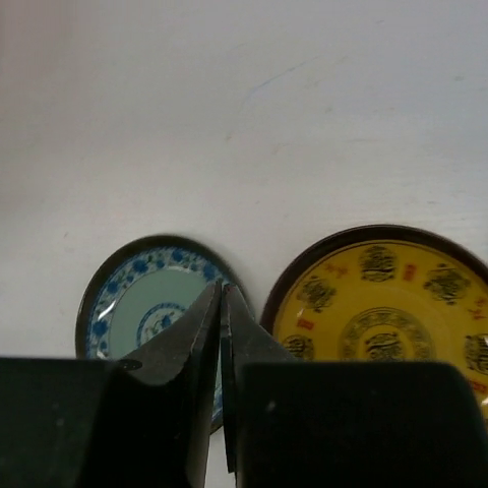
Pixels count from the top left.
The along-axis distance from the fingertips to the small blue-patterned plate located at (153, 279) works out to 3.8 inches.
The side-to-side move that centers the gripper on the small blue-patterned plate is 2.4 inches left.
